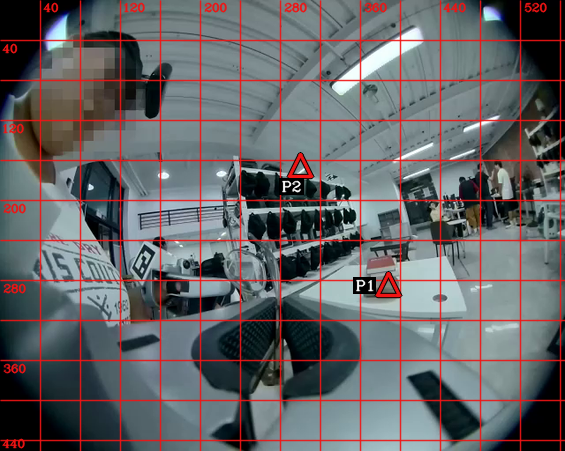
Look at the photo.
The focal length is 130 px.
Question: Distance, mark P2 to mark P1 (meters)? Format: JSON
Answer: {"answer_m": 2.59}

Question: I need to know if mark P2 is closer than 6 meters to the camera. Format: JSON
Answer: {"answer": true}

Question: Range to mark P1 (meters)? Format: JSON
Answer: {"answer_m": 0.50}

